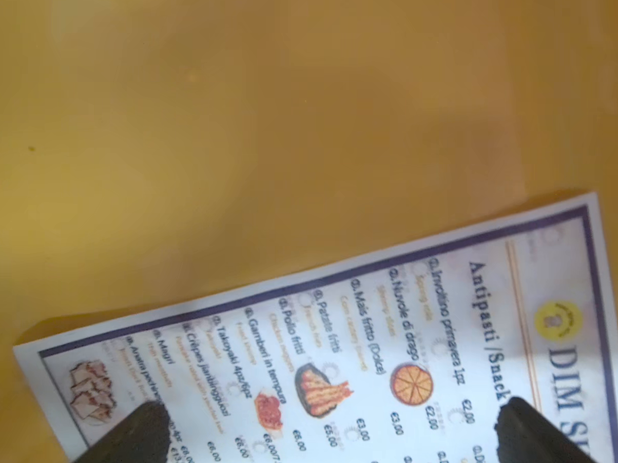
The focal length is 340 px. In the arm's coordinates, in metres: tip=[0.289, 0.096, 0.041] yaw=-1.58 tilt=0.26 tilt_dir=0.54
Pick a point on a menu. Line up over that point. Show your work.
Menu: at (335, 379)
Where the gripper would land: (345, 366)
Offset right in the image ≈ -0.003 m
Offset up in the image ≈ -0.005 m
Image right, in the arm's axes = (cos(yaw), sin(yaw)) = (cos(-1.58), sin(-1.58)) = (-0.009, -1.000)
Image up, in the arm's axes = (-sin(yaw), cos(yaw)) = (1.000, -0.009)
Move = offset right · image right + offset up · image up = -0.003 · (-0.009, -1.000) + (-0.005) · (1.000, -0.009) = (-0.005, 0.003) m
Goal = tip + move = (0.289, 0.096) + (-0.005, 0.003) = (0.284, 0.099) m
Length of the move = √((-0.005)² + 0.003²) = 0.006 m
Lined up to begin with (within 0.02 m)? 0.006 < 0.02, so yes
